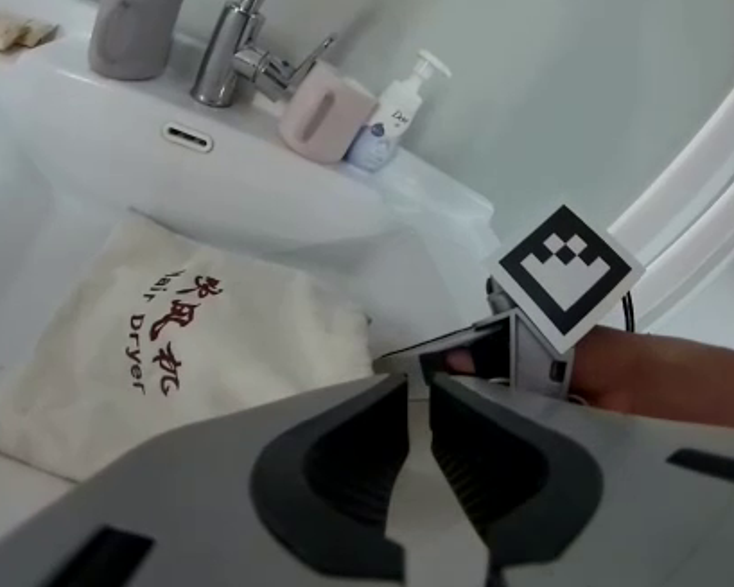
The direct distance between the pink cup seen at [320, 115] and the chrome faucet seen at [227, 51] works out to 12.1 cm.
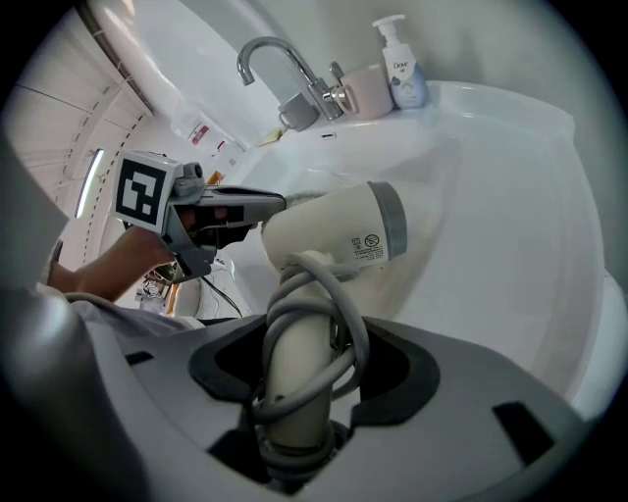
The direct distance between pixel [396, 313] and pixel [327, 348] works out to 18.4 cm.
